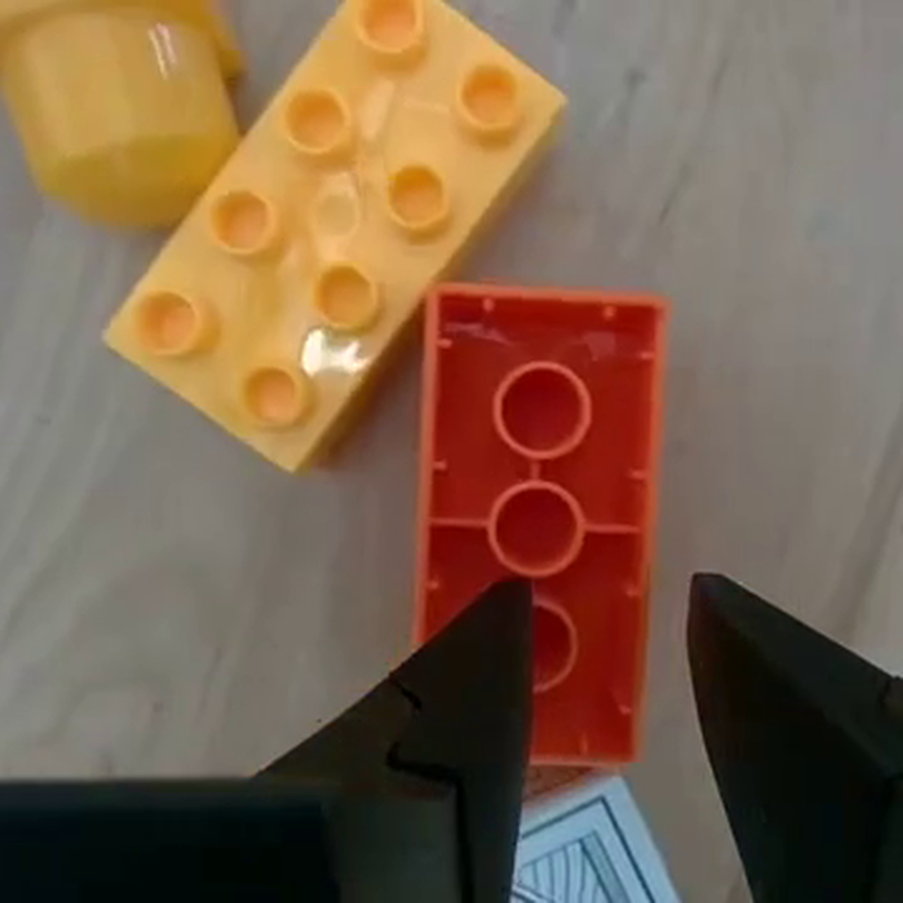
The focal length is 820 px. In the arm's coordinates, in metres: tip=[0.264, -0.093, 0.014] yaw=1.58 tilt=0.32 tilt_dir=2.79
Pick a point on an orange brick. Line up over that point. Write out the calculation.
Orange brick: pixel (540, 543)
Going straight down, the gripper lands at: (601, 600)
Gap right in the image ≈ -0.009 m
Gap up in the image ≈ 0.008 m
Image right, in the arm's axes = (cos(yaw), sin(yaw)) = (cos(1.58), sin(1.58)) = (-0.009, 1.000)
Image up, in the arm's axes = (-sin(yaw), cos(yaw)) = (-1.000, -0.009)
Move = gap right · image right + gap up · image up = -0.009 · (-0.009, 1.000) + 0.008 · (-1.000, -0.009) = (-0.008, -0.009) m
Target = tip + move = (0.264, -0.093) + (-0.008, -0.009) = (0.256, -0.102) m
Distance to move = √((-0.008)² + (-0.009)²) = 0.012 m
Lined up before the move (within 0.02 m)? 0.012 < 0.02, so yes
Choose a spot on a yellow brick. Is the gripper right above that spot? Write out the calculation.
Yellow brick: pixel (334, 227)
Going straight down, the gripper lands at: (601, 600)
Gap right in the image ≈ -0.036 m
Gap up in the image ≈ 0.049 m
Image right, in the arm's axes = (cos(yaw), sin(yaw)) = (cos(1.58), sin(1.58)) = (-0.009, 1.000)
Image up, in the arm's axes = (-sin(yaw), cos(yaw)) = (-1.000, -0.009)
Move = gap right · image right + gap up · image up = -0.036 · (-0.009, 1.000) + 0.049 · (-1.000, -0.009) = (-0.049, -0.036) m
Target = tip + move = (0.264, -0.093) + (-0.049, -0.036) = (0.215, -0.129) m
Distance to move = √((-0.049)² + (-0.036)²) = 0.061 m
Lined up (within 0.02 m)? 0.061 ≥ 0.02, so no
